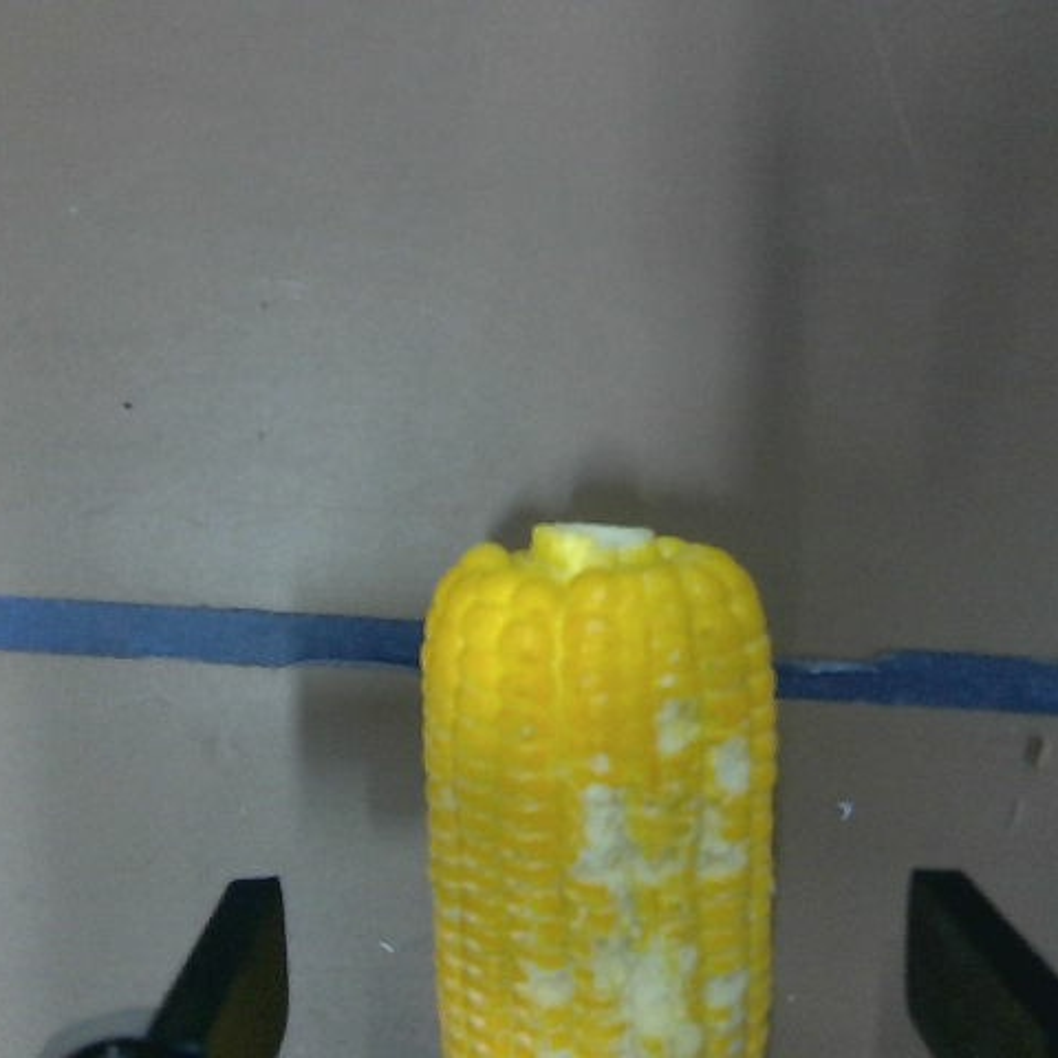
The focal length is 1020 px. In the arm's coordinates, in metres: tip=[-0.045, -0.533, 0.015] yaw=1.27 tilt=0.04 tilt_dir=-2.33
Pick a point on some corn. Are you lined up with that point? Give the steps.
Corn: at (602, 796)
Going straight down, the gripper lands at: (587, 899)
Offset right in the picture: about 0.001 m
Offset up in the picture: about 0.027 m
Picture right, in the arm's axes = (cos(yaw), sin(yaw)) = (cos(1.27), sin(1.27)) = (0.296, 0.955)
Picture up, in the arm's axes = (-sin(yaw), cos(yaw)) = (-0.955, 0.296)
Move = offset right * picture right + offset up * picture up = 0.001 * (0.296, 0.955) + 0.027 * (-0.955, 0.296) = (-0.025, 0.009) m
Goal = tip + move = (-0.045, -0.533) + (-0.025, 0.009) = (-0.070, -0.524) m
Distance to move = sqrt((-0.025)^2 + 0.009^2) = 0.027 m
Lined up (within 0.02 m)? 0.027 >= 0.02, so no
